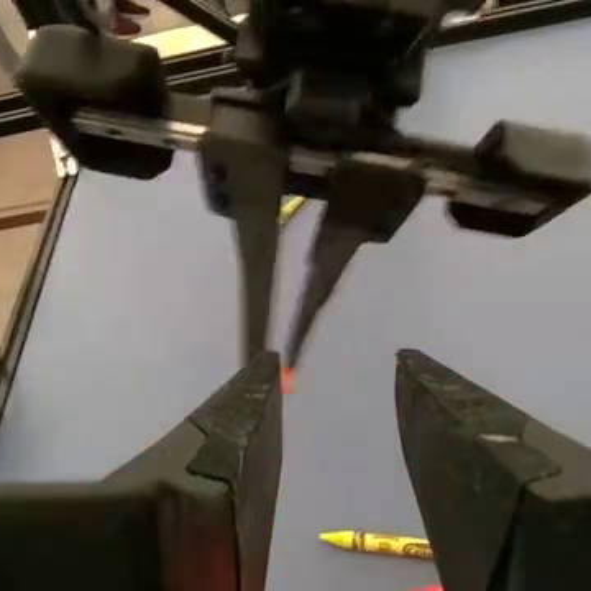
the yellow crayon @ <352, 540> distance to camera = 0.281m
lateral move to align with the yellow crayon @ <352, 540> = right by 0.024m
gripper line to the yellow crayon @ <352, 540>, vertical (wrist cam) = down by 0.164m
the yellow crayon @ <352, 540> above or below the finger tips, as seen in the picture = below
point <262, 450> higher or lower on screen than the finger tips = lower
